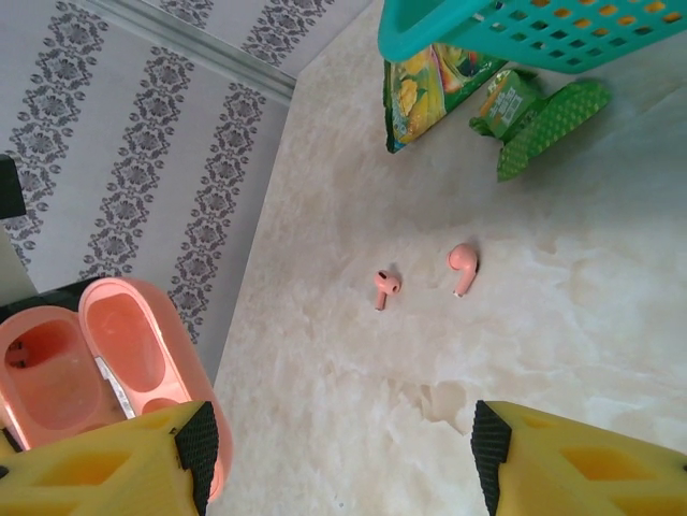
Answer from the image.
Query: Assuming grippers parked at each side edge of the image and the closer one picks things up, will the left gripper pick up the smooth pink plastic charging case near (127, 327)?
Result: yes
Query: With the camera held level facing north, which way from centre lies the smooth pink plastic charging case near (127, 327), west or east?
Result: west
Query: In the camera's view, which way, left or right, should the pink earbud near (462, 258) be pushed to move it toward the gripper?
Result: left
